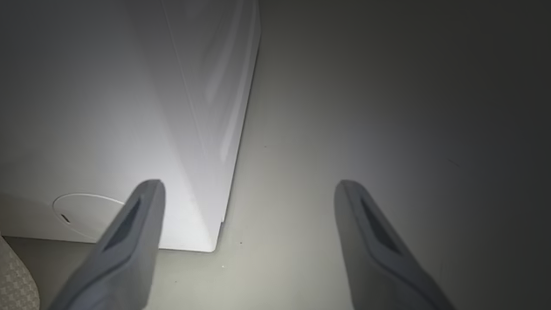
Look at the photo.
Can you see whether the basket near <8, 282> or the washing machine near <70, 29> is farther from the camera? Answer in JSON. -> {"value": "basket"}
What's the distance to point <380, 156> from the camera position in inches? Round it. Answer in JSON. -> {"value_in": 21}
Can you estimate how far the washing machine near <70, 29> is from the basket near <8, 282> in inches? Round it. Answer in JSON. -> {"value_in": 11}
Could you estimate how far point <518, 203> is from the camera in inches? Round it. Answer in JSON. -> {"value_in": 19}
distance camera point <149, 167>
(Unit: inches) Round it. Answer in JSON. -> {"value_in": 13}
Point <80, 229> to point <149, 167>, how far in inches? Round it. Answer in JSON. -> {"value_in": 7}
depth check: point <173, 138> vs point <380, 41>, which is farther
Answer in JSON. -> {"value": "point <380, 41>"}
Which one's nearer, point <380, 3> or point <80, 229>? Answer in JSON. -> {"value": "point <80, 229>"}
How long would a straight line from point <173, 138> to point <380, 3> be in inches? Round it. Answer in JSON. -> {"value_in": 22}
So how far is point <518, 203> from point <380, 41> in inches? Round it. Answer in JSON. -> {"value_in": 13}
